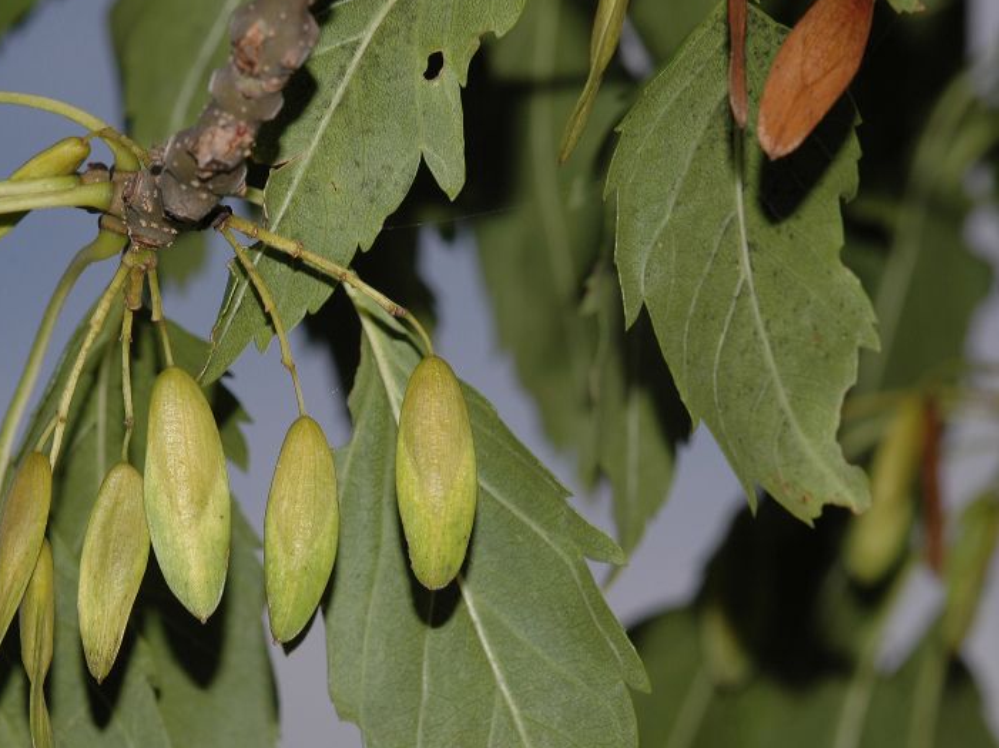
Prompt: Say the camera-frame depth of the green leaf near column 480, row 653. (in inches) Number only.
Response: 9.8

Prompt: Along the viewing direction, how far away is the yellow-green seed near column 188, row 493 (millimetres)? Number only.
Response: 213

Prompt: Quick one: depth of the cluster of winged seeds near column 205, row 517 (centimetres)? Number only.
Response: 21.3

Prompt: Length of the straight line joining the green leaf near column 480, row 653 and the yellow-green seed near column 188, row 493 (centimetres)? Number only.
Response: 4.8

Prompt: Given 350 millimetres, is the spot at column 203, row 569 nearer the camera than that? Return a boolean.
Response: true

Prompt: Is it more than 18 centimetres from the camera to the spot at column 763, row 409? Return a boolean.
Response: true

